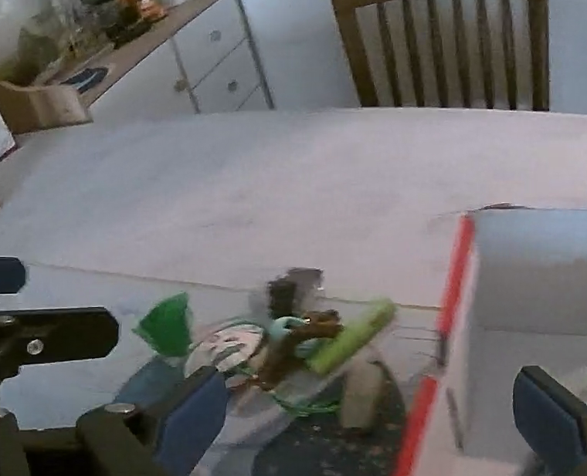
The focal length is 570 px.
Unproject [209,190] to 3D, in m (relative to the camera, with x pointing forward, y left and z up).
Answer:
(0.652, 0.096, 0.054)

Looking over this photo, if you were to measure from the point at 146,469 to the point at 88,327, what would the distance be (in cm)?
14.0

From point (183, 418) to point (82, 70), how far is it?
44.59 inches

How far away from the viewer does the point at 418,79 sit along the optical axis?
1.238m

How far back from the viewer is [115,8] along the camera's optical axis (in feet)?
3.988

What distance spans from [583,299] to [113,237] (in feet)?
1.631

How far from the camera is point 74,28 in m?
1.205

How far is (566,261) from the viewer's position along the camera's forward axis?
33.1 cm

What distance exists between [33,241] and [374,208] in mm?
441

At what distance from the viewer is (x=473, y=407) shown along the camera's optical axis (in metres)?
0.354

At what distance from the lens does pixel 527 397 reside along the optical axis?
11.1 centimetres

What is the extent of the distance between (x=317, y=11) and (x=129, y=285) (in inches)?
39.23

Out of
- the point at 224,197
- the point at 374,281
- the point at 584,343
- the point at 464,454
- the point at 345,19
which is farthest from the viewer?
the point at 345,19

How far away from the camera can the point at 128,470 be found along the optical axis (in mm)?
74

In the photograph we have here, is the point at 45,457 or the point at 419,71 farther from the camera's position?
the point at 419,71

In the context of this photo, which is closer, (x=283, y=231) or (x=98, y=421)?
(x=98, y=421)

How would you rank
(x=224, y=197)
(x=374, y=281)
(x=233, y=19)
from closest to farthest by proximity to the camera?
(x=374, y=281) → (x=224, y=197) → (x=233, y=19)

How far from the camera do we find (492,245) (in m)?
0.345

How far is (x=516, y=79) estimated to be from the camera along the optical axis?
114.7 cm

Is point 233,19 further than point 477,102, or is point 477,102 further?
point 233,19

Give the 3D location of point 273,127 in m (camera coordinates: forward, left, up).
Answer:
(0.722, 0.027, 0.139)

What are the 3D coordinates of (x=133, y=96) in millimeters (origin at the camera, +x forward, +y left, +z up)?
(1060, 312, 268)

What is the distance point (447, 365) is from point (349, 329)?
14.6 centimetres
